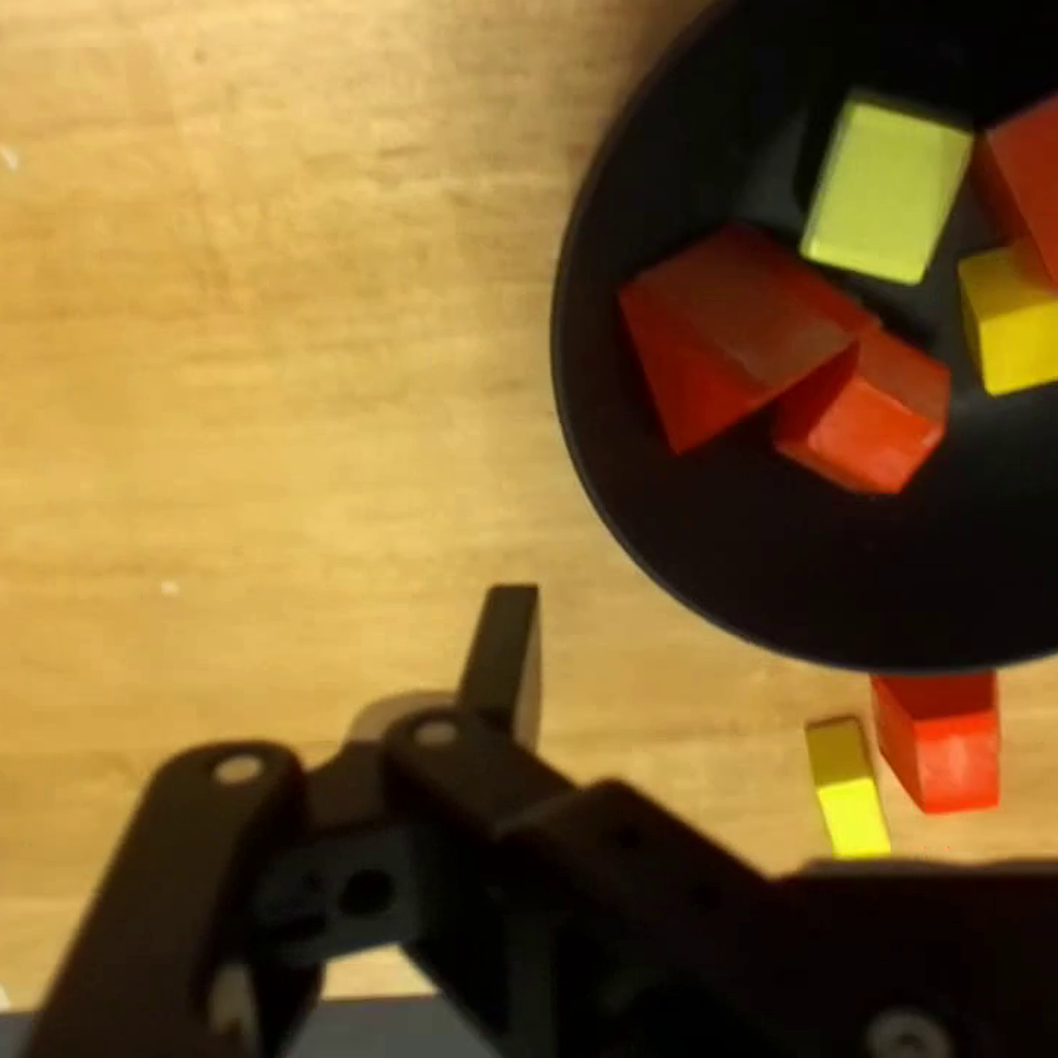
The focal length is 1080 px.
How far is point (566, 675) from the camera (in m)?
0.348
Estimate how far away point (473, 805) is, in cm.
10.0
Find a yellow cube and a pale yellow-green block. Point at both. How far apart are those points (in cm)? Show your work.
Yellow cube: at (1030, 332), depth ≈ 25.2 cm
Pale yellow-green block: at (889, 191), depth ≈ 23.0 cm
Difference in the image plane ≈ 4.6 cm
Depth difference = 25.2 - 23.0 = 2.2 cm
Distance = sqrt(difference in the image plane^2 + depth difference^2) = sqrt(4.6^2 + 2.2^2) = 5.1 cm
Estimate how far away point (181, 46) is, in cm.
24.3
